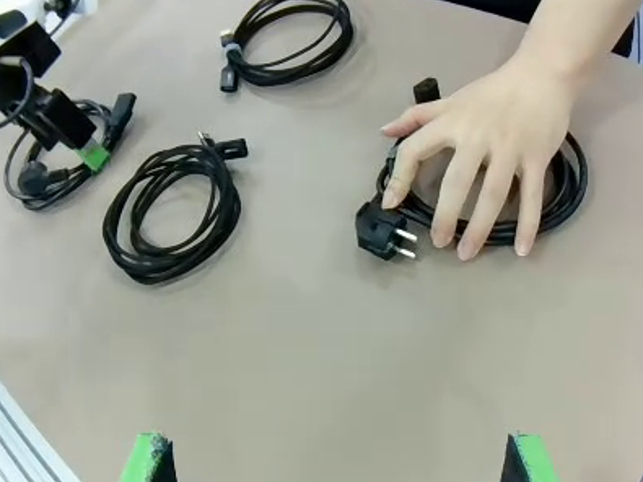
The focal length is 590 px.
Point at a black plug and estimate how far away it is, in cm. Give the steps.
Position in the image: (381, 232)
Edges: (358, 212), (414, 257)
Size in the image = sqrt((414 - 358)**2 + (257 - 212)**2) = 72 px
Actual size ~ 5.6 cm
Depth = focal length * actual size / size in the image = 590 * 5.6 / 72 = 45.9 cm
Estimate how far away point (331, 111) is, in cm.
55.3
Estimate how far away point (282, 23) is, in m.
0.641
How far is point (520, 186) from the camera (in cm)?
45.2
